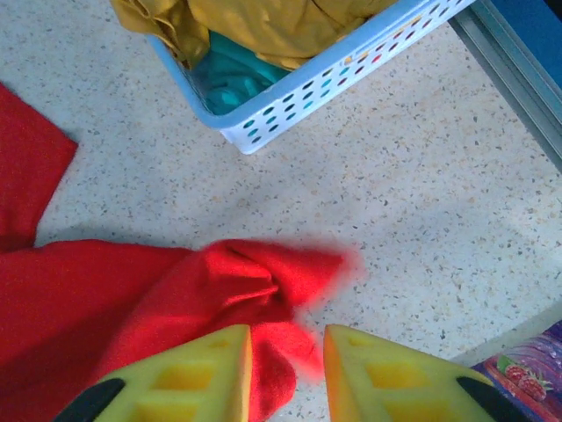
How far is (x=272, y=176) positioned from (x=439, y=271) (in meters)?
0.138

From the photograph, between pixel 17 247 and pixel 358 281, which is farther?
pixel 17 247

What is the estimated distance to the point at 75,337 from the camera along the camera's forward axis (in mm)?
255

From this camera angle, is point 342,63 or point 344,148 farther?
point 344,148

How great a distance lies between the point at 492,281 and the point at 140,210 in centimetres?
26.4

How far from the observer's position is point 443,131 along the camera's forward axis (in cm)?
25.3

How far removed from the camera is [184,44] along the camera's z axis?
0.233m

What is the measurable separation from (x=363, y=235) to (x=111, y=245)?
0.190 meters

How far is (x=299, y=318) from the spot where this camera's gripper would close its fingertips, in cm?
15.7

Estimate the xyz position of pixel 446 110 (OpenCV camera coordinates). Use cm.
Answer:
(12.3, -7.8, 25.5)

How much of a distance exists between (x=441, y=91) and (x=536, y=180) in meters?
0.092

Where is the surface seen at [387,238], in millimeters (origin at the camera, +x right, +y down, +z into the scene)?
(75, 17, 246)

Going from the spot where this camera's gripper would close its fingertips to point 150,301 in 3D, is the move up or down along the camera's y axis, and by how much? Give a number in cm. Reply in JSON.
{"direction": "down", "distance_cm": 2.4}

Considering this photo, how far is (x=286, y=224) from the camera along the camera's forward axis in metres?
0.257

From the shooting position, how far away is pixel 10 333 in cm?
25.6

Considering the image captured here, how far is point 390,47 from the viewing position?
0.783 ft

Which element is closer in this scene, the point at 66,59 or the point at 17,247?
the point at 17,247

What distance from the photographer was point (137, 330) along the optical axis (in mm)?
223

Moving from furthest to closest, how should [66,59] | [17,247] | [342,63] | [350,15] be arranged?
[66,59]
[17,247]
[350,15]
[342,63]

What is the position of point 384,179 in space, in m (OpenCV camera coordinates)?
(0.075, -0.026, 0.253)

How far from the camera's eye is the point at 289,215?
0.846ft

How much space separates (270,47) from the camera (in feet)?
0.728

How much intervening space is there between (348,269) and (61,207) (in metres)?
0.238

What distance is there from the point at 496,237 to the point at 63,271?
31.8 cm

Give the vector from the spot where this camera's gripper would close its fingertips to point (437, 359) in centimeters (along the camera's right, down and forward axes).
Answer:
(3.1, -0.5, -2.3)

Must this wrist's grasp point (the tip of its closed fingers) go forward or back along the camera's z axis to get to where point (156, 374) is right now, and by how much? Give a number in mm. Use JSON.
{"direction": "back", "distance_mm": 25}

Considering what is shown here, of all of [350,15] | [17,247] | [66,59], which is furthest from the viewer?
[66,59]
